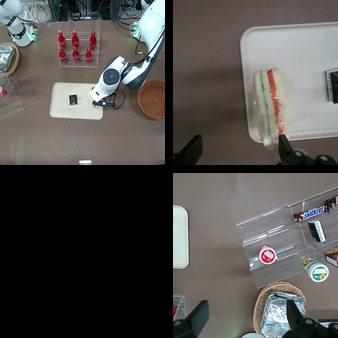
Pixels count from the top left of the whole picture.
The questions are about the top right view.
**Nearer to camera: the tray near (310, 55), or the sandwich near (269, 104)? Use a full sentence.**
Between the tray near (310, 55) and the sandwich near (269, 104), the one closer to the camera is the sandwich.

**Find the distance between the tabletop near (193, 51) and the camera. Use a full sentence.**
The tabletop near (193, 51) appears at a camera distance of 28.8 centimeters.

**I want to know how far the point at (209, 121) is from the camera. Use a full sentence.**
From the viewpoint of this photo, the point at (209, 121) is 32.5 centimeters away.

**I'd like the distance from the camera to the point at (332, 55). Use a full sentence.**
Relative to the camera, the point at (332, 55) sits at a depth of 28.8 centimeters.

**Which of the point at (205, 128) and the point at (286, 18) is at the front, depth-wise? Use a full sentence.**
Between the point at (205, 128) and the point at (286, 18), the one that comes first in depth is the point at (286, 18).

